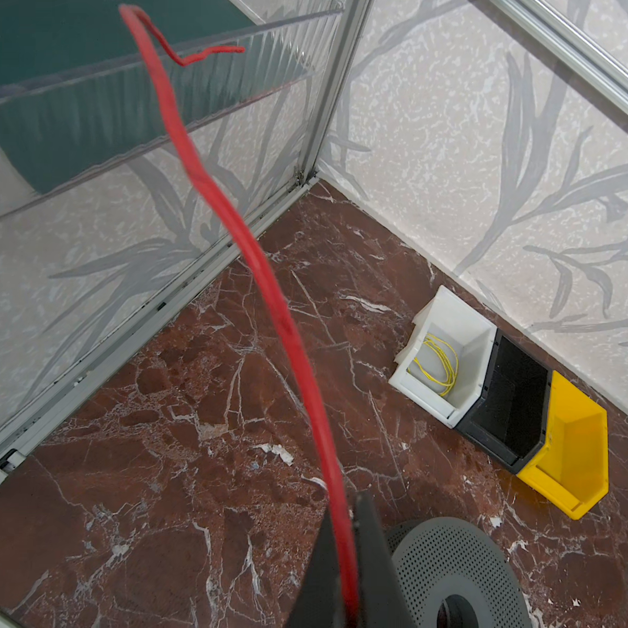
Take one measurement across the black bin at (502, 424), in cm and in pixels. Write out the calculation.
Real span: about 18.4 cm
Edges: (490, 455), (533, 358)
Apparent span = sqrt((533 - 490)^2 + (455 - 358)^2) = 106 px
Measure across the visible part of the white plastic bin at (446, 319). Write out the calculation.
Real span: about 13.1 cm
Edges: (412, 332), (482, 383)
Apparent span = sqrt((482 - 412)^2 + (383 - 332)^2) = 87 px
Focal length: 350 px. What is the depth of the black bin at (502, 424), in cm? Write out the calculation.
Distance = focal length * real span / apparent span = 350 * 18.4 / 106 = 60.8 cm
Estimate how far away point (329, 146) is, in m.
0.73
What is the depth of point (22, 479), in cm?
35.6
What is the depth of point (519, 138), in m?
0.57
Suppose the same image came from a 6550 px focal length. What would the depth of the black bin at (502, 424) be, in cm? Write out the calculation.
Distance = focal length * real span / apparent span = 6550 * 18.4 / 106 = 1137.0 cm
